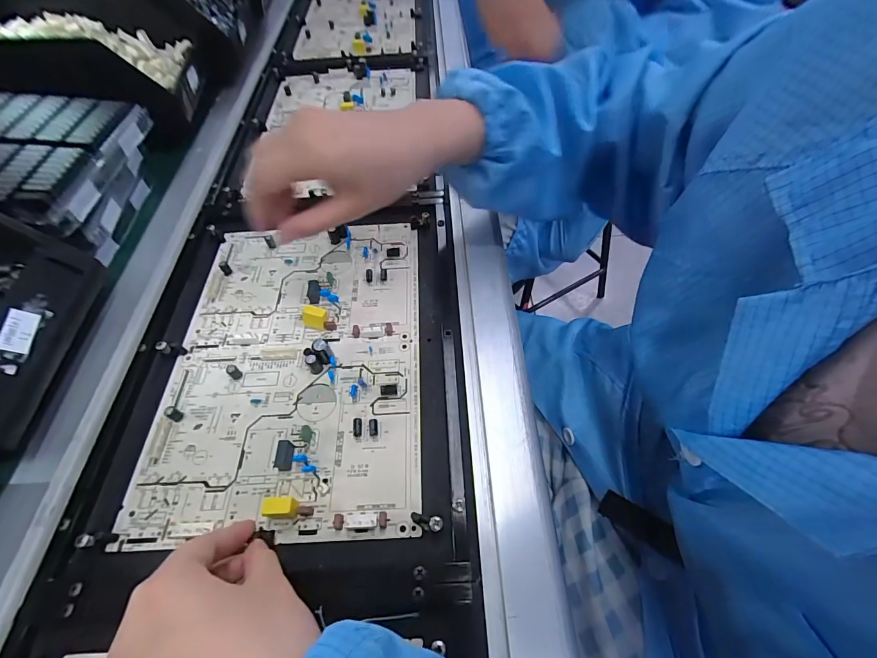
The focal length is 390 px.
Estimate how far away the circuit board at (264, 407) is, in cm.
32.2
